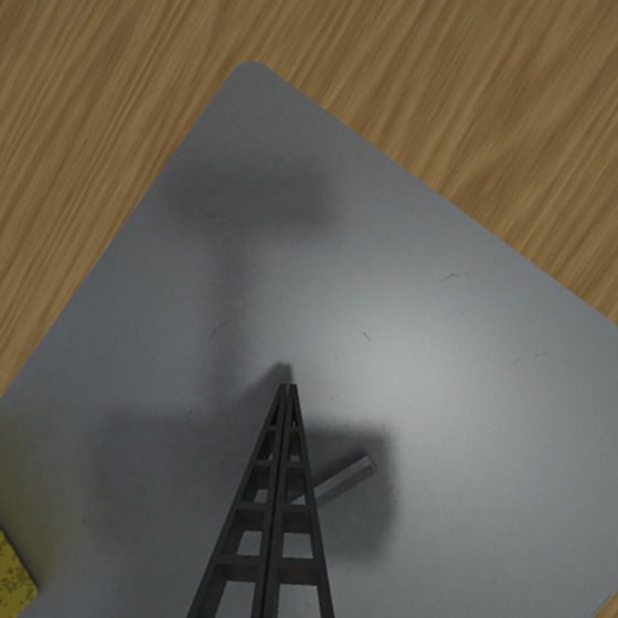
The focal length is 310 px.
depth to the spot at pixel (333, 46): 143 mm
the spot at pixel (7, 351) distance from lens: 158 mm
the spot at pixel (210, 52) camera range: 147 mm
